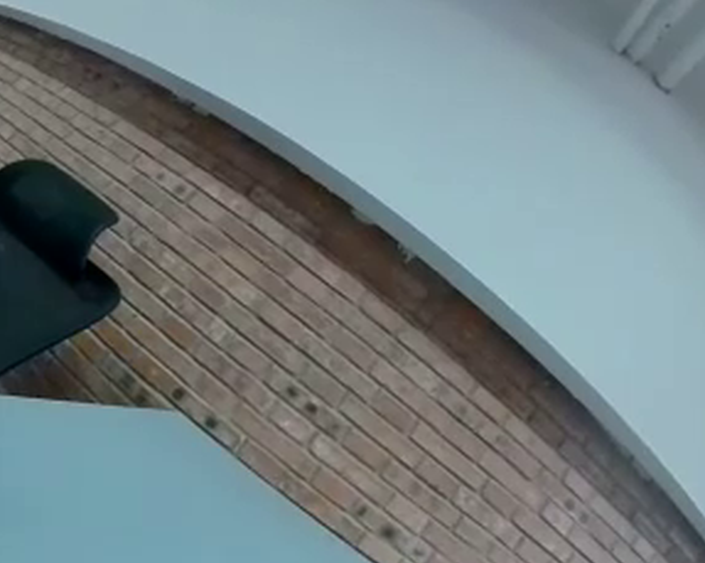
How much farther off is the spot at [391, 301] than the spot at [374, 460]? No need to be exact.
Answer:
158 millimeters.
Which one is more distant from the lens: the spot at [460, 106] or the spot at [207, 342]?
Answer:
The spot at [460, 106].
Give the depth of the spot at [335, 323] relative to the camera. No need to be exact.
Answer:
932 millimeters.
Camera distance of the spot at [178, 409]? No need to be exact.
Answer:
811 millimeters.
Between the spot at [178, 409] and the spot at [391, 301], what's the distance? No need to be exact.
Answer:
604 millimeters.
